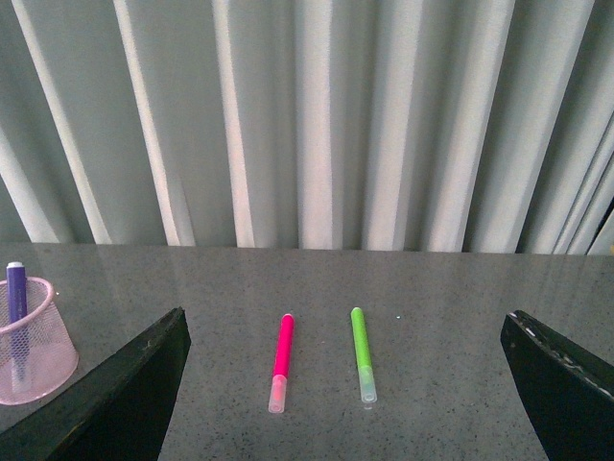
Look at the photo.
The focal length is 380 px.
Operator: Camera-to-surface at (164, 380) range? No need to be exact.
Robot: 3 inches.
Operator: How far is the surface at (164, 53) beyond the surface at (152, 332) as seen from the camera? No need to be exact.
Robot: 17 inches.
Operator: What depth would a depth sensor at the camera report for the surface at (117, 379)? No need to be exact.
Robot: 3 inches.
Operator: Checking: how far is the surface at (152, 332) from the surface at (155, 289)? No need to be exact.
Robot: 20 inches.
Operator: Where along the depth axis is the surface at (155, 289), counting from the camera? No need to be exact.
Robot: 22 inches.
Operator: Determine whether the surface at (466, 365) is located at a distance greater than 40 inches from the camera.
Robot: Nope.
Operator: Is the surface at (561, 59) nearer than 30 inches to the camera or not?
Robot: Yep.
